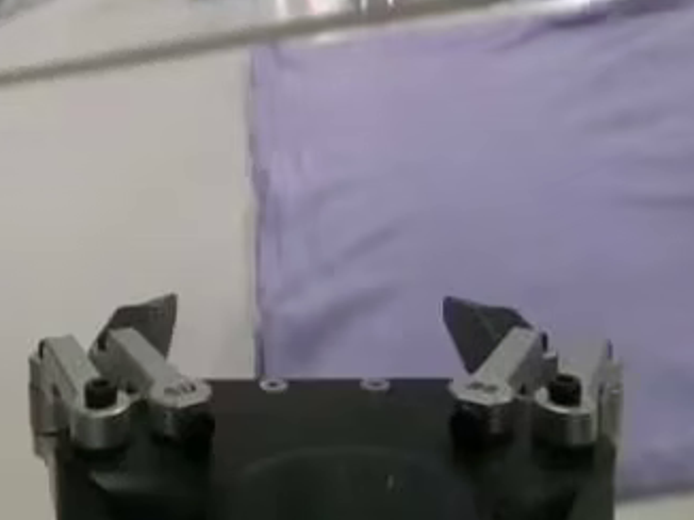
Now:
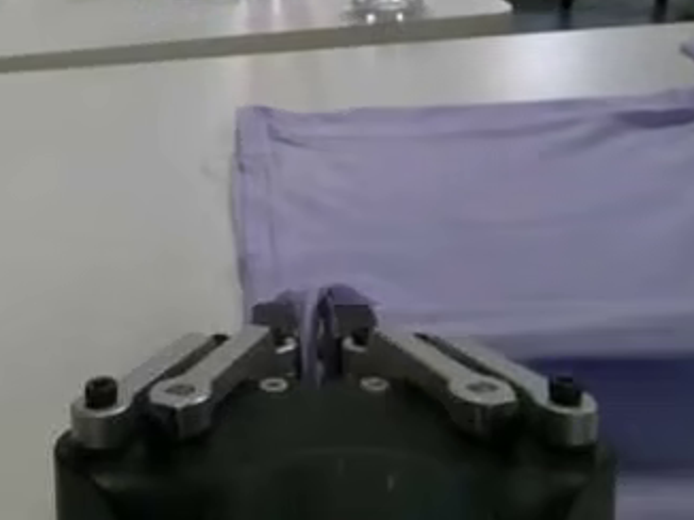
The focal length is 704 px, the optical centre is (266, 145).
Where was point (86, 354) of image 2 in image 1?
[95, 305]
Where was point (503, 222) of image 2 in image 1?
[458, 175]
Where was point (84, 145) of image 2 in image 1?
[101, 138]
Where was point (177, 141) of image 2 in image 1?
[181, 128]
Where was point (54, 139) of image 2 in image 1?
[76, 135]
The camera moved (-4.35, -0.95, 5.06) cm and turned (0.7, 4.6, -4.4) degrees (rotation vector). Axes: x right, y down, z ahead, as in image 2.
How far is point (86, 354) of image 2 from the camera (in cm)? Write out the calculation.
Match in image 1: (95, 305)
Lens distortion: small
Without the rotation = (95, 305) rotated by (-0.7, -4.6, 4.4) degrees = (21, 302)
Shift in x = 21 - 86 = -65 px
Pixels from centre = 21 - 266 = -245 px
Depth = (focal length * move right - pixels from centre * move ahead) / shift = (704 * (-4.35) - (-245) * 5.06) / (-65) = (-3062.4 - (-1239.7)) / (-65) = -1822.7 / (-65) = 28.0 cm
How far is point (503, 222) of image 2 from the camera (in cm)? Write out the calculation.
Match in image 1: (458, 175)
Lens distortion: small
Without the rotation = (458, 175) rotated by (-0.7, -4.6, 4.4) degrees = (395, 195)
Shift in x = 395 - 503 = -108 px
Pixels from centre = 395 - 266 = 129 px
Depth = (focal length * move right - pixels from centre * move ahead) / shift = (704 * (-4.35) - 129 * 5.06) / (-108) = (-3062.4 - 652.74) / (-108) = -3715.14 / (-108) = 34.4 cm
